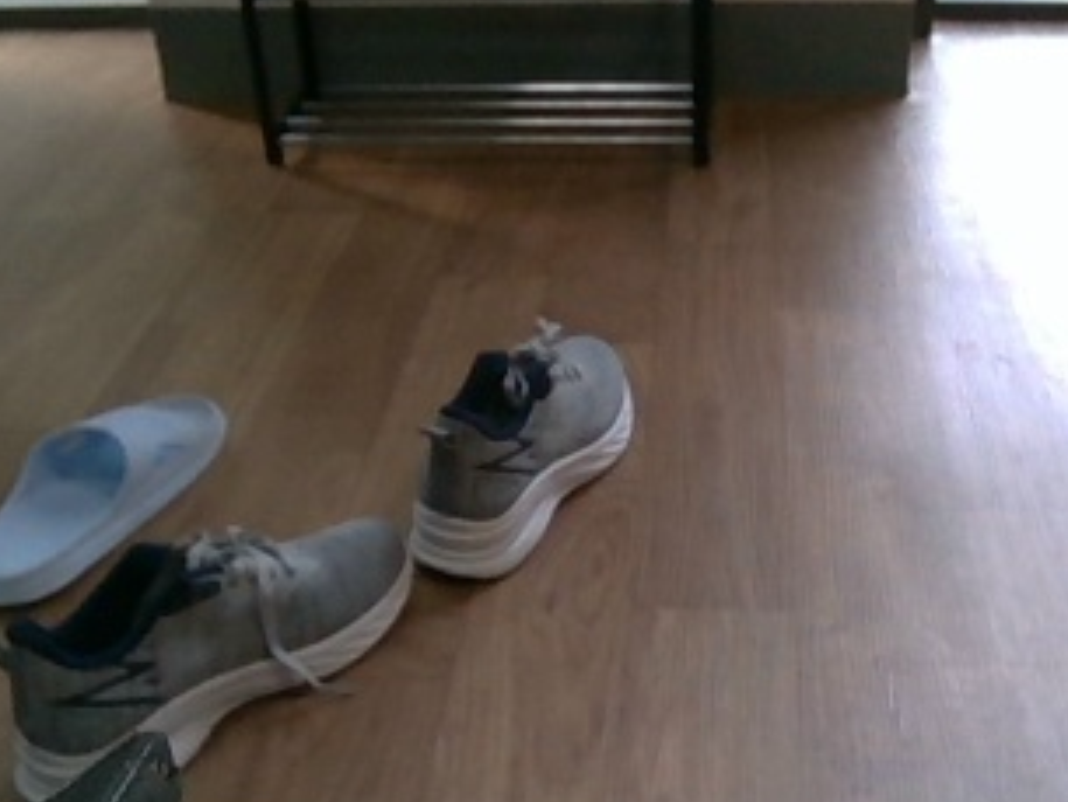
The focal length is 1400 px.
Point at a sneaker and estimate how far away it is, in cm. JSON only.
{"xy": [530, 429], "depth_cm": 91.5}
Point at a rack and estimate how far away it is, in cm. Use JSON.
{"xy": [663, 106], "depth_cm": 165.4}
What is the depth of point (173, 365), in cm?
119.1
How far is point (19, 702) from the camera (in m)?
0.75
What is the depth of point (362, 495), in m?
1.03
